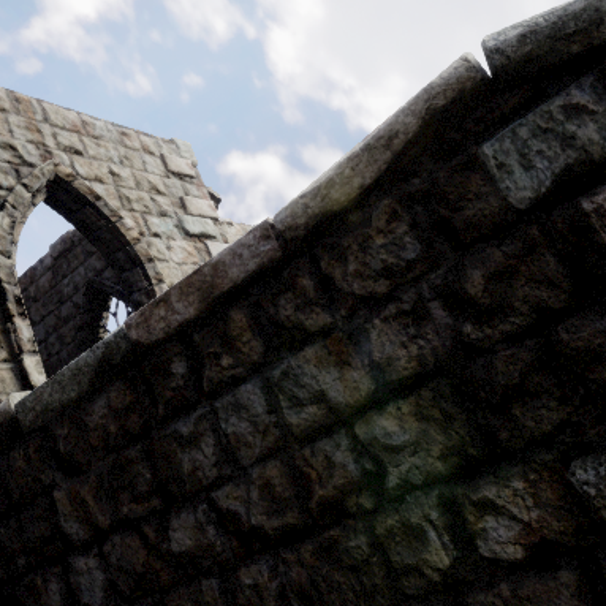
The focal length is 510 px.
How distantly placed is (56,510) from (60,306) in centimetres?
810

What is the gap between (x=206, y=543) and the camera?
9.71 ft

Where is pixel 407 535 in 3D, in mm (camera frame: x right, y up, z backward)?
(480, -1034, -2319)

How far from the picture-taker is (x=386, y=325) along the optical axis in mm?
2332

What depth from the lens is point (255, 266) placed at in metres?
2.68

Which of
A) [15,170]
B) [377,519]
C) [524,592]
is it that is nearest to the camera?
[524,592]

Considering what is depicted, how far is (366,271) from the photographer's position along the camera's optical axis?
7.80 feet

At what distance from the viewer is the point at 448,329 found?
2174mm

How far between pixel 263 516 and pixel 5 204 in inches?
193

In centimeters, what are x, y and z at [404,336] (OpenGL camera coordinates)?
(47, -15, -229)

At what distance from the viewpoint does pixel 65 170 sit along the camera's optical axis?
6.82 meters

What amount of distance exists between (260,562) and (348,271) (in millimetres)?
1580

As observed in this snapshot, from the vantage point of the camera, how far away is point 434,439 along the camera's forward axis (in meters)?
2.23

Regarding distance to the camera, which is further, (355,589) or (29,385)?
(29,385)

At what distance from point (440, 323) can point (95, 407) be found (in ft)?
7.66

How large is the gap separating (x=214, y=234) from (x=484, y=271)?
7078mm

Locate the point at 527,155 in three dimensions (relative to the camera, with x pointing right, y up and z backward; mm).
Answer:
(916, 598, -1930)

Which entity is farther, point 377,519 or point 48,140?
point 48,140

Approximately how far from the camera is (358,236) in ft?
7.85

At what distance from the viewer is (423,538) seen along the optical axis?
7.48 feet

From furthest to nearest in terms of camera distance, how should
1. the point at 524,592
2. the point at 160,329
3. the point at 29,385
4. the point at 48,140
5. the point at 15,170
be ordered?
1. the point at 48,140
2. the point at 15,170
3. the point at 29,385
4. the point at 160,329
5. the point at 524,592

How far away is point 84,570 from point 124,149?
6.27 m

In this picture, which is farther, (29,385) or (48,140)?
(48,140)
